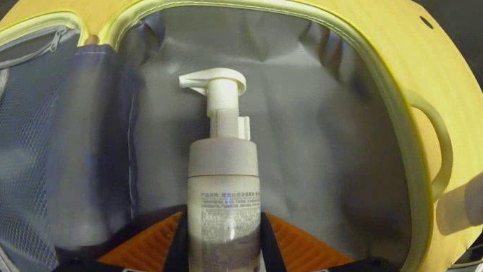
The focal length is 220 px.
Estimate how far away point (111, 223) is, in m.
0.10
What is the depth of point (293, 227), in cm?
11.7
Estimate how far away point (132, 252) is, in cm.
8.4
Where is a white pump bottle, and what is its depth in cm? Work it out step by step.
Location: (224, 181)
Opposite edges: (188, 191), (259, 188)
Apparent span = √((259 - 188)² + (191 - 188)²) = 71 px
Real span ≈ 4.2 cm
Distance from the camera = focal length × real span / apparent span = 220 × 4.2 / 71 = 13.0 cm
